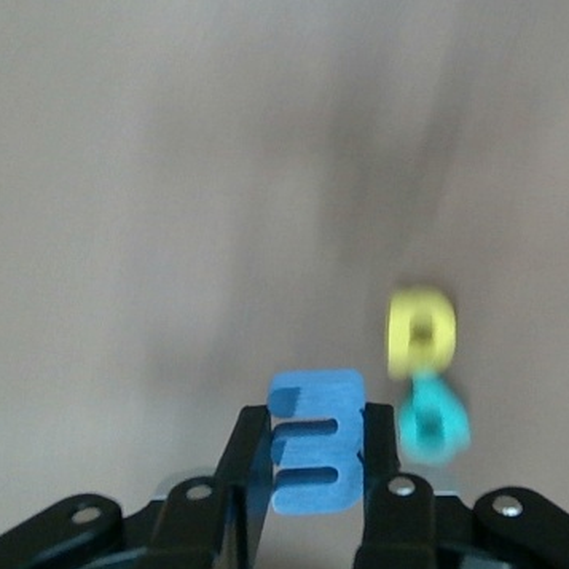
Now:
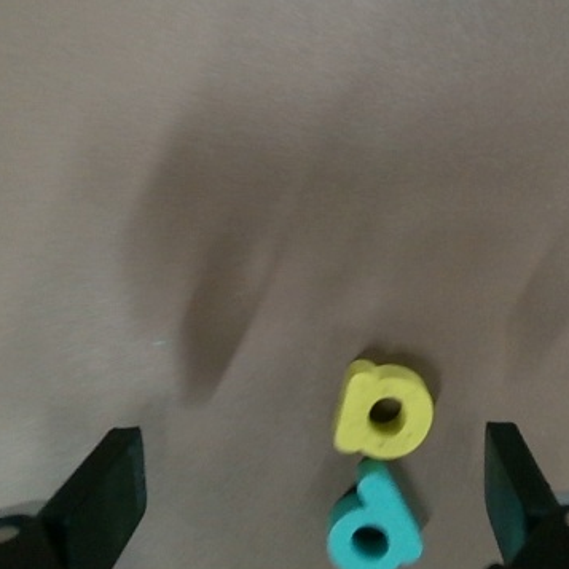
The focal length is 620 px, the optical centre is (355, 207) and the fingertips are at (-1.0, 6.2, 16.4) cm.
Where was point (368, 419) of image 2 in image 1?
[409, 340]
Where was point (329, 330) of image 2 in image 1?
[368, 270]
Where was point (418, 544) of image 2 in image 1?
[466, 429]
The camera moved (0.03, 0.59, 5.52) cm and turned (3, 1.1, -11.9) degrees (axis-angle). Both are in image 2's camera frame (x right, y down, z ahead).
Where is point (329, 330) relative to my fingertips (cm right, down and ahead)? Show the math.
In image 1: (368, 270)
Lens distortion: too large to triangulate
Depth ~ 16.7 cm
Right of the camera = (x - centre x) * depth / focal length = (329 - 355) * 16.7 / 620 = -0.7 cm
Down from the camera = (y - centre y) * depth / focal length = (330 - 207) * 16.7 / 620 = 3.3 cm
From the fingertips = (right, down, depth) - fingertips = (-0.7, 3.3, 16.7) - (-1.0, 6.2, 16.4) = (0.3, -2.9, 0.3) cm
Would the fingertips close on that exact spot? no
